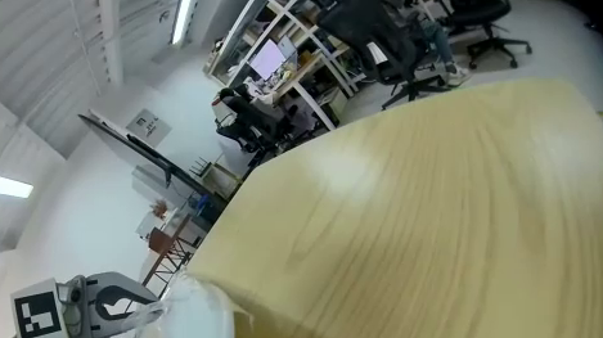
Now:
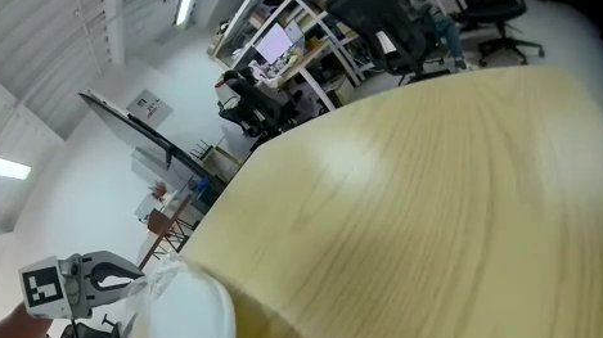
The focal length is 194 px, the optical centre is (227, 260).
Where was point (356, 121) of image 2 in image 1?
[355, 139]
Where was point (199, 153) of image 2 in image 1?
[198, 170]
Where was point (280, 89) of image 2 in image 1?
[276, 104]
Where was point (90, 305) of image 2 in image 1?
[95, 336]
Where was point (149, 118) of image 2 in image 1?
[149, 137]
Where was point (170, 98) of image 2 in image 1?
[168, 116]
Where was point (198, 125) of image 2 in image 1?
[196, 142]
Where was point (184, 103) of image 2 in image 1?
[182, 121]
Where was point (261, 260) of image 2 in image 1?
[264, 289]
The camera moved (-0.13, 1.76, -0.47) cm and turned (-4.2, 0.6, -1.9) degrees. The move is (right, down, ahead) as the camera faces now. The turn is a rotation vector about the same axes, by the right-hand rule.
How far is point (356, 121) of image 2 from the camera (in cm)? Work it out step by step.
In image 1: (355, 139)
Lens distortion: too large to triangulate
Estimated depth: about 19.8 cm
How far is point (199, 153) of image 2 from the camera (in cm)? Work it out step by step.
In image 1: (198, 170)
Lens distortion: too large to triangulate
Estimated depth: about 277.3 cm
